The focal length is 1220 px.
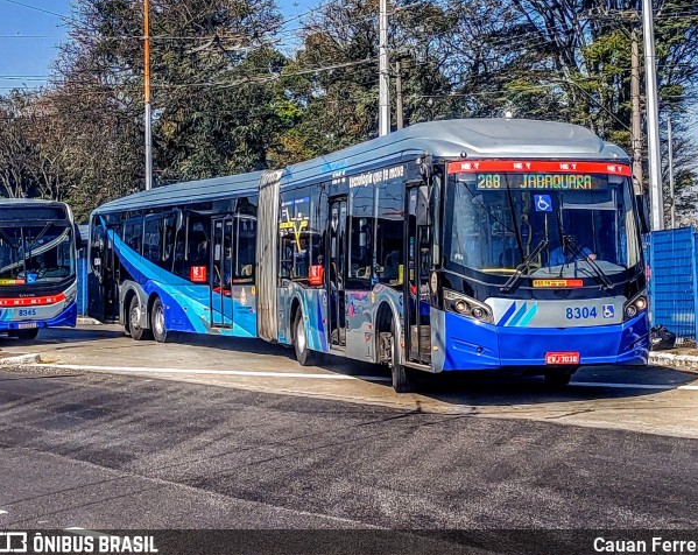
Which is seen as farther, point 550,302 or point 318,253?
point 318,253

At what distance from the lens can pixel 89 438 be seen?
1192 cm

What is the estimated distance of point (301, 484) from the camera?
30.4 feet

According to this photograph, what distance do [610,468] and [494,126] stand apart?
5998 mm

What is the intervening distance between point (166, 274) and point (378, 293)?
10.0 m

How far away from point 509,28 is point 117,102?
15916 mm

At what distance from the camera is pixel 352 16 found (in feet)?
150

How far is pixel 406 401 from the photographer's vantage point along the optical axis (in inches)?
578

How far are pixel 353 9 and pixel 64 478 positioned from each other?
37728 millimetres

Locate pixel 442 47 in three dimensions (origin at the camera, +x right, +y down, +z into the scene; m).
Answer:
(3.36, -8.29, 43.94)

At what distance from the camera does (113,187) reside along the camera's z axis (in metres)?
48.8

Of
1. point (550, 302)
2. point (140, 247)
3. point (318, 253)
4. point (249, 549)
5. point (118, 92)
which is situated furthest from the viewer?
point (118, 92)

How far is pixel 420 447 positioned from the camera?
1096 cm

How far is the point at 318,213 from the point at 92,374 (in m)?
4.21

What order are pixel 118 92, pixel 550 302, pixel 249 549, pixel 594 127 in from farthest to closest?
pixel 118 92, pixel 594 127, pixel 550 302, pixel 249 549

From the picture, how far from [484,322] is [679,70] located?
31138mm

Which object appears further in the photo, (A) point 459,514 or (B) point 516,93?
(B) point 516,93

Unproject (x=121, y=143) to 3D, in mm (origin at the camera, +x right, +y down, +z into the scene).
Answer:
(-9026, -5300, 48539)

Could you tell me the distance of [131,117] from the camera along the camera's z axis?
48718 mm

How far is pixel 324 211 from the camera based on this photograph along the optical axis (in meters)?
18.2

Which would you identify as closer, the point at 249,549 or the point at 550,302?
the point at 249,549

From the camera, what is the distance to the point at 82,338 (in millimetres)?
27879

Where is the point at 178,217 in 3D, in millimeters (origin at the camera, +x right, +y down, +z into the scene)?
(-3399, -1199, 24414)
